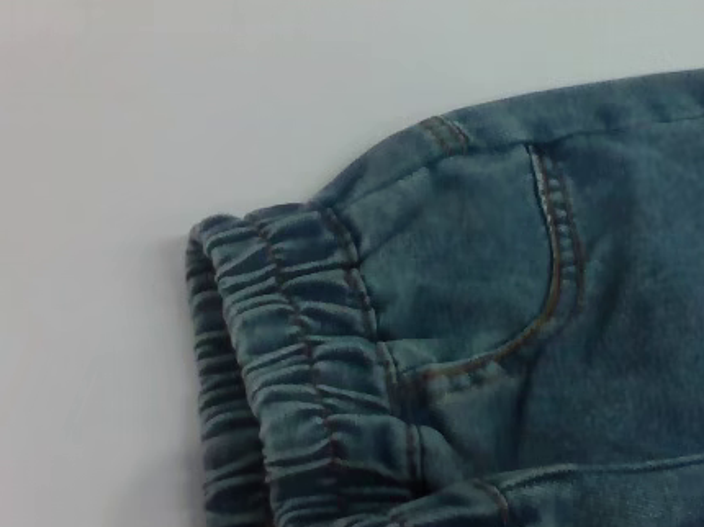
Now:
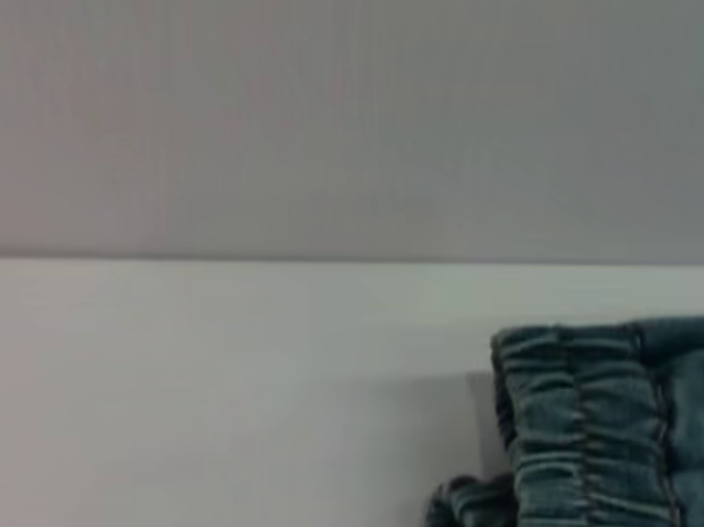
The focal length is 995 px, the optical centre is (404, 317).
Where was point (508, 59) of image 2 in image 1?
out of view
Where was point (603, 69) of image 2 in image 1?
out of view
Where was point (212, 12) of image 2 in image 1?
out of view
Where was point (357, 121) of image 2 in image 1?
out of view
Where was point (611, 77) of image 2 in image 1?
out of view
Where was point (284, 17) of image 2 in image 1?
out of view
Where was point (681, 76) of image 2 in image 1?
out of view
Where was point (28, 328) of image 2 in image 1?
out of view
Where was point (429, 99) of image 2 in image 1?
out of view
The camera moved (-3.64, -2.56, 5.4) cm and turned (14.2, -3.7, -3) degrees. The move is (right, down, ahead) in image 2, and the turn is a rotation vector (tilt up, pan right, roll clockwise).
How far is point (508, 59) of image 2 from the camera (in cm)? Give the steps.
In image 1: out of view, so can't triangulate
Estimated depth ~ 31.3 cm
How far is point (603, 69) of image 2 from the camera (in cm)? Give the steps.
In image 1: out of view, so can't triangulate
Estimated depth ~ 32.0 cm
